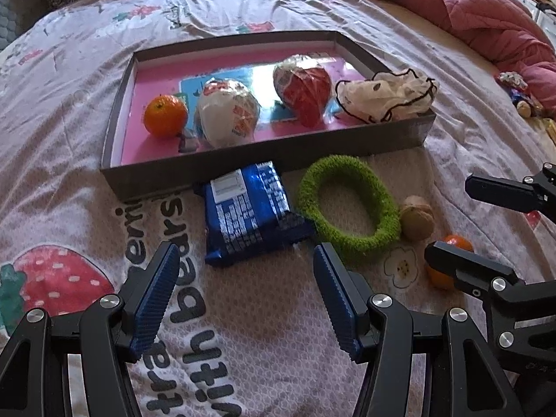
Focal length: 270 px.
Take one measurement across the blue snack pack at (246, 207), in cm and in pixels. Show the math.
Actual span ≈ 5.6 cm
Edges: (233, 171), (263, 253)
Apparent span = √((263 − 233)² + (253 − 171)²) = 87 px
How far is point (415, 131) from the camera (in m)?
0.222
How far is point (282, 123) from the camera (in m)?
0.248
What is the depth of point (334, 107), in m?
0.266
